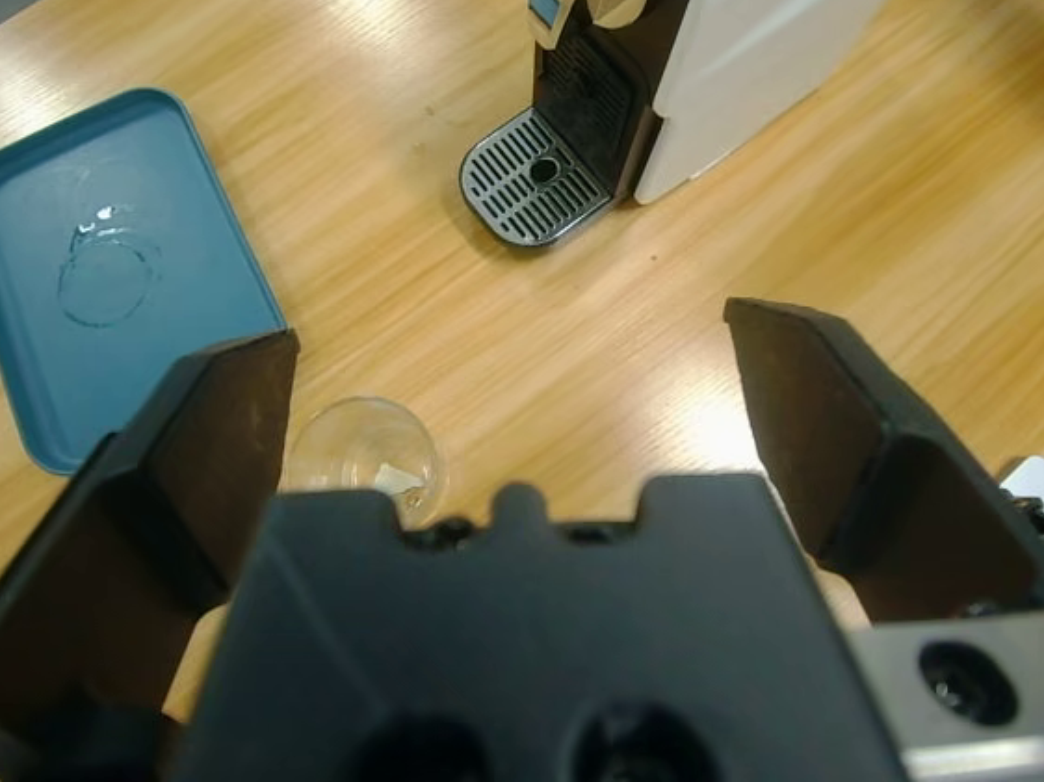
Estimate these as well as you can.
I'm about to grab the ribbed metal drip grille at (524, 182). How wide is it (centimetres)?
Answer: 8.1
